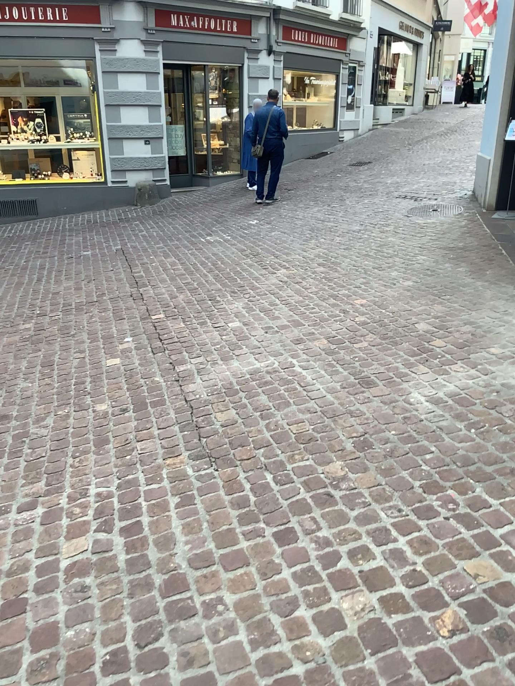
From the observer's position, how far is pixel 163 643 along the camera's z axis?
1725 millimetres

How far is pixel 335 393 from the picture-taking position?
10.1 ft

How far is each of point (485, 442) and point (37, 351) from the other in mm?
3185

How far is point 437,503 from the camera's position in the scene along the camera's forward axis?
2.16 m

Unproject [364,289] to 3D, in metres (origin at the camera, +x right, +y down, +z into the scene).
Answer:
(0.90, -0.38, 4.73)

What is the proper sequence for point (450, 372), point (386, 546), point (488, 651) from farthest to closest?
point (450, 372) → point (386, 546) → point (488, 651)

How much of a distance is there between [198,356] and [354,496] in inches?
69.7

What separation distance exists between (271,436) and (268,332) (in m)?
1.39

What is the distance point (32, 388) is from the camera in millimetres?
3637

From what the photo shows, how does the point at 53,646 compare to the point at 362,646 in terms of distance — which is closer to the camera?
the point at 362,646

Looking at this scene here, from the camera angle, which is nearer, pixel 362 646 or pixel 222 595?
pixel 362 646

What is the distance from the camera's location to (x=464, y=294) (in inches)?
173

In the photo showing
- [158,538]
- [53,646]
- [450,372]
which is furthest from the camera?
[450,372]

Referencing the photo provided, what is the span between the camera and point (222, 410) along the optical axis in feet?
10.0

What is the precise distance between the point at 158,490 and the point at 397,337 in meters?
1.96

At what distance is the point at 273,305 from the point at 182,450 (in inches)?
81.3

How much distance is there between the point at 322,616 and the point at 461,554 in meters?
0.53

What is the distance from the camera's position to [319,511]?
2191 mm

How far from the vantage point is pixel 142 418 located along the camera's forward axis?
10.1ft

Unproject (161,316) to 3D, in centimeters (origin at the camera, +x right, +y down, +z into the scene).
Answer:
(-77, -16, 462)

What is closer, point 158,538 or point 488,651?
point 488,651

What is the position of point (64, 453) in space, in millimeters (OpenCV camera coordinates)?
(-955, 584, 2836)

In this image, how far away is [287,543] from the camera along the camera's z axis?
205 cm
